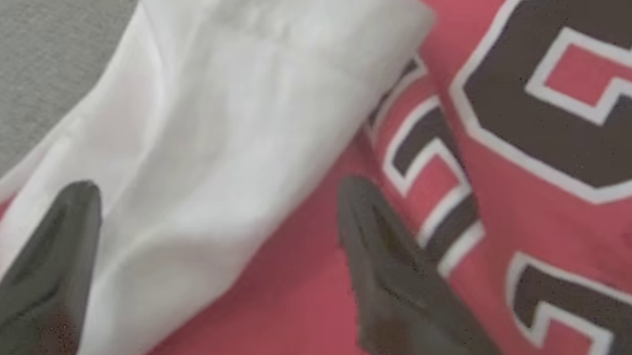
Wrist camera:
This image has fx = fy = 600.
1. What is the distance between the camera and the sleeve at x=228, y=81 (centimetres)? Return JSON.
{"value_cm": 11.1}
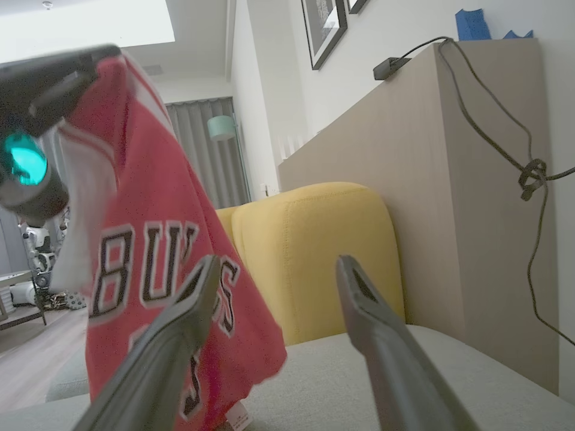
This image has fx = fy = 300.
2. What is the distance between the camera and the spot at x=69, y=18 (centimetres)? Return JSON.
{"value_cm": 243.2}
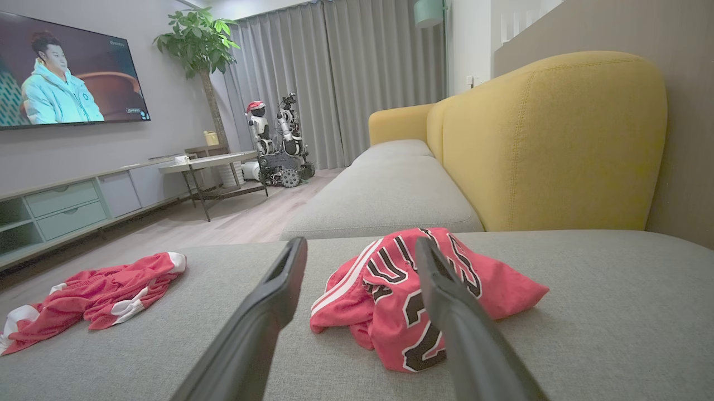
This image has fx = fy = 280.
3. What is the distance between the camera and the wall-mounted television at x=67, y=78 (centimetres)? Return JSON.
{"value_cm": 188.9}
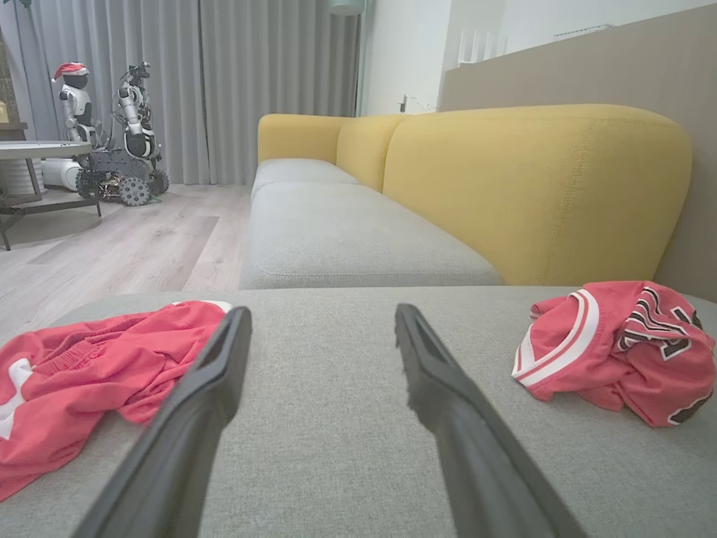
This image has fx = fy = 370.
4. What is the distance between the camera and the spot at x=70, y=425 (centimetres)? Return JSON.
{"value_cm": 23.0}
